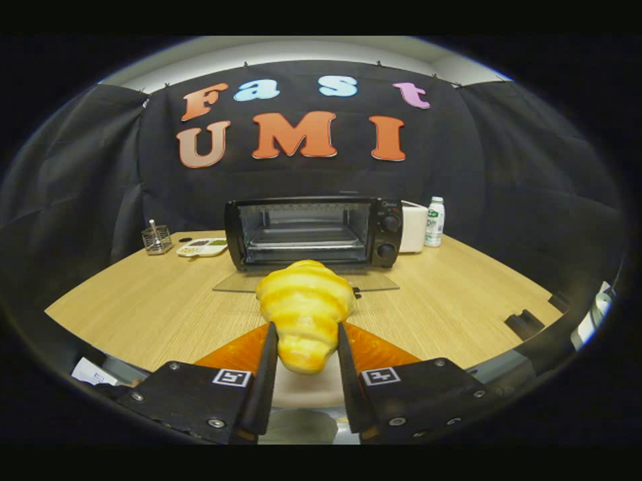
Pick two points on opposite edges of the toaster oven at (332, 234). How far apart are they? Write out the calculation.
Actual size: about 35.4 cm
Edge pixels: (225, 235), (402, 234)
Size in the image = sqrt((402 - 225)^2 + (235 - 234)^2) = 177 px
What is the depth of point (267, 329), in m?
0.133
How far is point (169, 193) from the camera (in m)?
0.973
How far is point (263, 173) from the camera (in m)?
0.937
